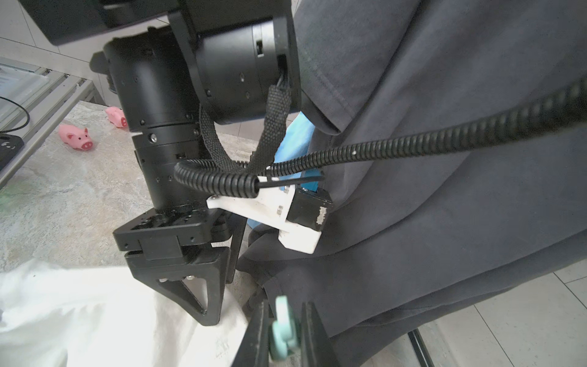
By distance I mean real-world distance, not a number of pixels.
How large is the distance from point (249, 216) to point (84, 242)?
29.9cm

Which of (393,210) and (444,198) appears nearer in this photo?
(444,198)

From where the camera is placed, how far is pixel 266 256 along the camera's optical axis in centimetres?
30.9

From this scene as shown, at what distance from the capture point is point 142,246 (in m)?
0.147

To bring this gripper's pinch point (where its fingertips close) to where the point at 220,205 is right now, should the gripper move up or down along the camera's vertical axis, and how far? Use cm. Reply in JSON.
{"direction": "up", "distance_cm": 4.3}

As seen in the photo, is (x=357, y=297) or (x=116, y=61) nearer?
(x=116, y=61)

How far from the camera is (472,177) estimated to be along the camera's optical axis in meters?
0.189

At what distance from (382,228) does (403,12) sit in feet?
0.625

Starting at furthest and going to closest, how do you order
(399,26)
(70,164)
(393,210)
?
(70,164) > (393,210) > (399,26)

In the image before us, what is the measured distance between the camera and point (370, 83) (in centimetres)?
18.6

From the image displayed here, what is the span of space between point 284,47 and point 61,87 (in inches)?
24.27

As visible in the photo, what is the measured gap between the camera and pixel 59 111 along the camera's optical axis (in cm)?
41.2

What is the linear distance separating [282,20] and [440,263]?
0.803 feet

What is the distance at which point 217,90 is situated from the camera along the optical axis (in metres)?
0.127

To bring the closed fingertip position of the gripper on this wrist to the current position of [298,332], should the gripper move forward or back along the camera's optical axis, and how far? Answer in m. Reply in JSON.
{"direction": "back", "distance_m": 0.022}

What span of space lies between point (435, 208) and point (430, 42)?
0.142 m

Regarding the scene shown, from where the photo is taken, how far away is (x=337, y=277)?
0.883 ft

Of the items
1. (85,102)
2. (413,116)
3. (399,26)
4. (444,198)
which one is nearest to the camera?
(399,26)

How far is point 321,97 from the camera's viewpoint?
19.4cm

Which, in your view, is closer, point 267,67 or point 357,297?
point 267,67

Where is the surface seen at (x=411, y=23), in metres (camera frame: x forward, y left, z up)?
(0.164, -0.102, 0.128)

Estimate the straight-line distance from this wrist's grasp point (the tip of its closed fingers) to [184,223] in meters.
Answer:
0.090

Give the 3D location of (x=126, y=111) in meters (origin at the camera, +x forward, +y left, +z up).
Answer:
(0.139, 0.107, 0.053)

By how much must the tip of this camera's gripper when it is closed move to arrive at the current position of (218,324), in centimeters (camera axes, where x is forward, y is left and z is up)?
(9.0, 6.0, -5.8)

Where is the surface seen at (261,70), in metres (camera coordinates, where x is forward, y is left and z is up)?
(0.121, 0.014, 0.068)

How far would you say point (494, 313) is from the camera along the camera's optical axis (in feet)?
1.097

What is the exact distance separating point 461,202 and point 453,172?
0.027 meters
